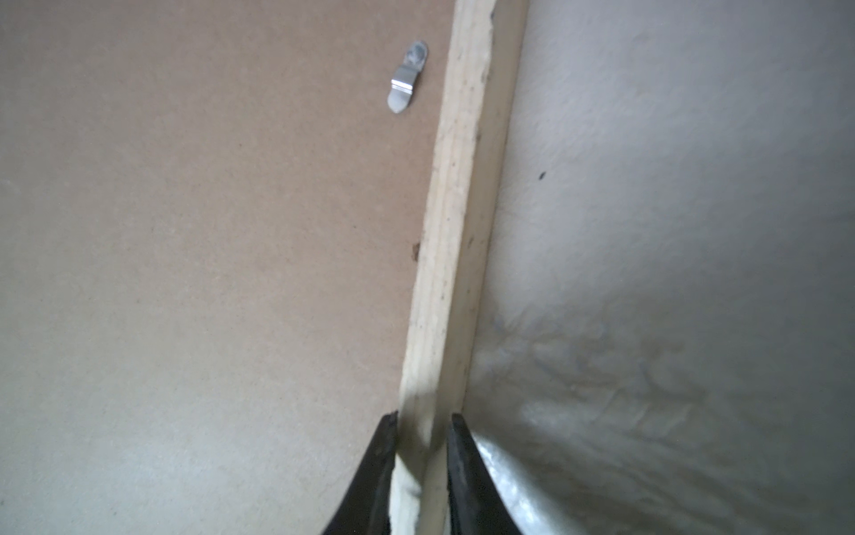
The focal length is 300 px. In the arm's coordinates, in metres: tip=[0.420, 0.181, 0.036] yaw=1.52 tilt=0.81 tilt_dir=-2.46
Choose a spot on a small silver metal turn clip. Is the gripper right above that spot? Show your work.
Small silver metal turn clip: pixel (405, 76)
Going straight down, the gripper lands at: (419, 435)
Offset right in the picture ≈ -0.005 m
Offset up in the picture ≈ 0.114 m
Picture right, in the arm's axes = (cos(yaw), sin(yaw)) = (cos(1.52), sin(1.52)) = (0.051, 0.999)
Picture up, in the arm's axes = (-sin(yaw), cos(yaw)) = (-0.999, 0.051)
Move = offset right × picture right + offset up × picture up = -0.005 × (0.051, 0.999) + 0.114 × (-0.999, 0.051) = (-0.114, 0.001) m
Target = tip + move = (0.420, 0.181) + (-0.114, 0.001) = (0.306, 0.182) m
Distance to move = √((-0.114)² + 0.001²) = 0.114 m
Lined up (within 0.02 m)? 0.114 ≥ 0.02, so no
